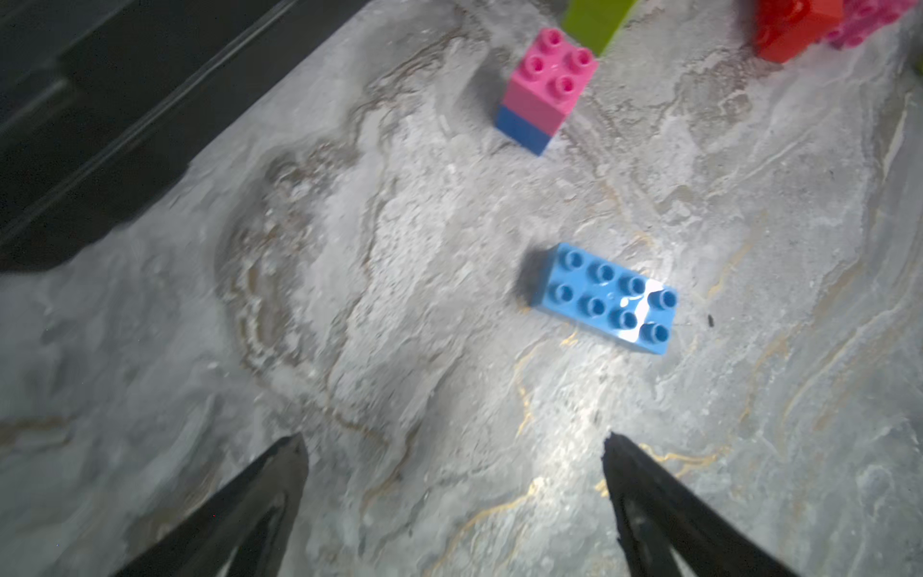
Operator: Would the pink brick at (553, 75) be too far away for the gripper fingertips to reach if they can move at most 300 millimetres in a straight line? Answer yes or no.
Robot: No.
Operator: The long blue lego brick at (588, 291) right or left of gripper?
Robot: Right.
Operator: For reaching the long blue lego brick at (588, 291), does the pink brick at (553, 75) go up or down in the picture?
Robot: Down.
